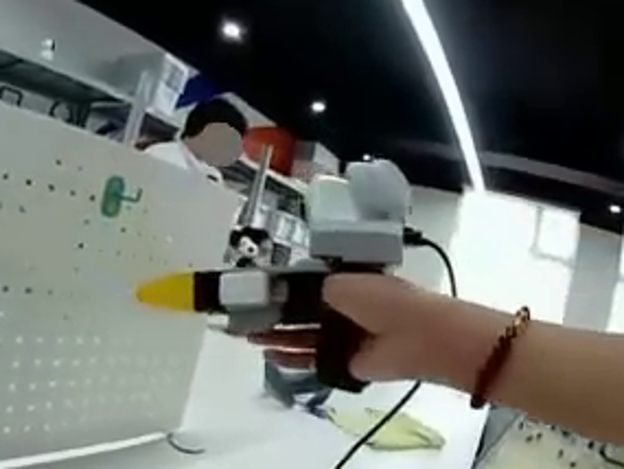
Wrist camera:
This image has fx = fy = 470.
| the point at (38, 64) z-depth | 2.05 m |
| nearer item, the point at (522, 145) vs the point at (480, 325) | the point at (480, 325) |
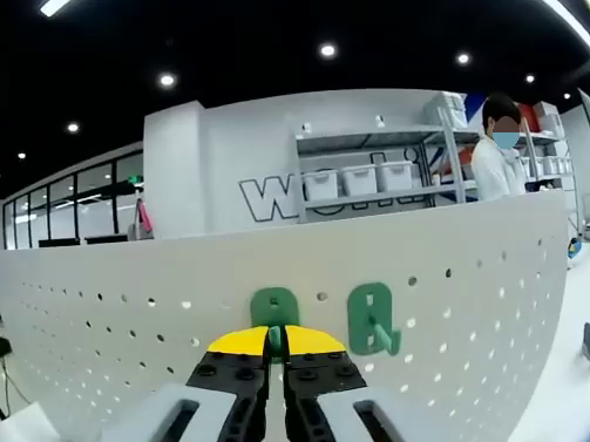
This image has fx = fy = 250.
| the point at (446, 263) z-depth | 0.13 m |
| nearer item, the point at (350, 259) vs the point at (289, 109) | the point at (350, 259) |
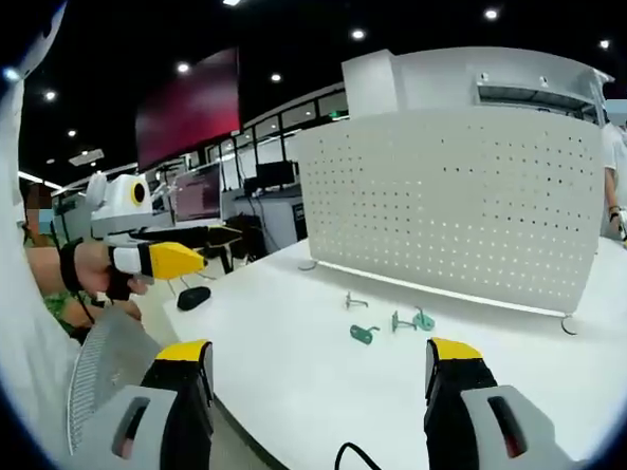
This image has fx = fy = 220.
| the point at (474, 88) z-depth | 1.28 m |
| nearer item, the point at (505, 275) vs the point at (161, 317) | the point at (505, 275) |
